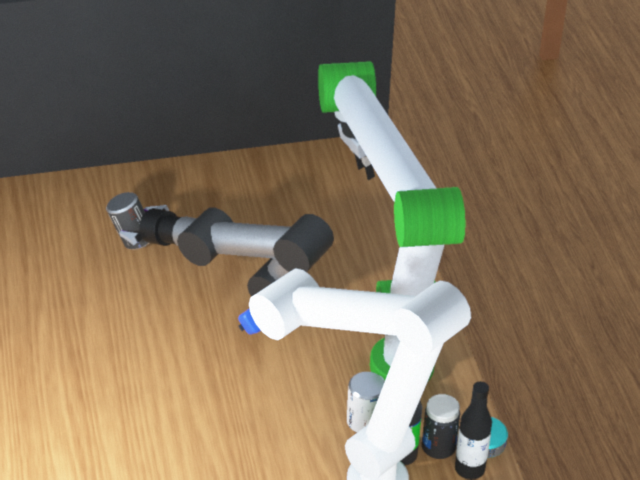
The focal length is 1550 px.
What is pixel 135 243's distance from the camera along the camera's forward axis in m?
3.350

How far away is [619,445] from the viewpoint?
4259mm

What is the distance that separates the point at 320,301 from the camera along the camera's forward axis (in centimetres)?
265.0

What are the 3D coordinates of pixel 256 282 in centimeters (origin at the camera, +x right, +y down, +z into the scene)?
(-13.2, 8.8, 321.5)

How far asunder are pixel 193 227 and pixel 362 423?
54.8cm

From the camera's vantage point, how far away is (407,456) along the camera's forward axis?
300.1 cm

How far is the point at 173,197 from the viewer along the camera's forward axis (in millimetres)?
3597

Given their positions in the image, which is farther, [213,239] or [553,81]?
[553,81]

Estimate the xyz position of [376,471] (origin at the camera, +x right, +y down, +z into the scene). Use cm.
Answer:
(10.4, 42.6, 285.5)

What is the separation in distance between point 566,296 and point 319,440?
180.9 centimetres

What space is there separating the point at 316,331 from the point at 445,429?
43.7 centimetres

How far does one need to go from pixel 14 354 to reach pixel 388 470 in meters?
0.847

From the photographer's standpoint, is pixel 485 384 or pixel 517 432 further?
pixel 517 432

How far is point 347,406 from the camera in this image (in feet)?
10.070

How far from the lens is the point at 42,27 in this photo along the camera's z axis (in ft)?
11.113

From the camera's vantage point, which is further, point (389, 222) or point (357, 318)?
point (389, 222)

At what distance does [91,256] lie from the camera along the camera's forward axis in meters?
3.442
